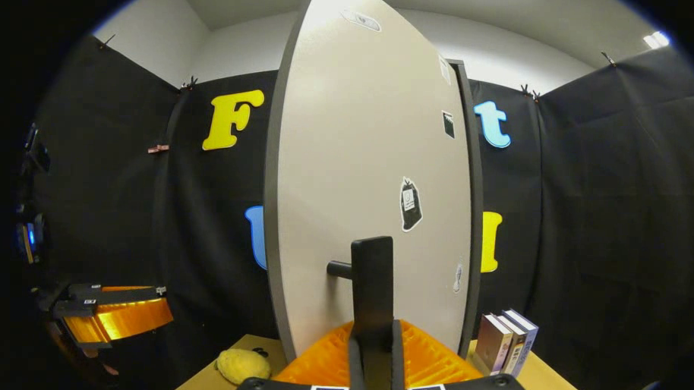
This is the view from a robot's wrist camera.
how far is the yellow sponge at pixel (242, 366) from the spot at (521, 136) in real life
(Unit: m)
1.592m
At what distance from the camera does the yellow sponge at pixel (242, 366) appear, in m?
0.488m
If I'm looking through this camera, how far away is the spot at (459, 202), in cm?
33.9cm
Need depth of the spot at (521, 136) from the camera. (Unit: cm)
98.8cm
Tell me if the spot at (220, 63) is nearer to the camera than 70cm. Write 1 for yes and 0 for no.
0
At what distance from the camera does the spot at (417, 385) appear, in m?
0.060m
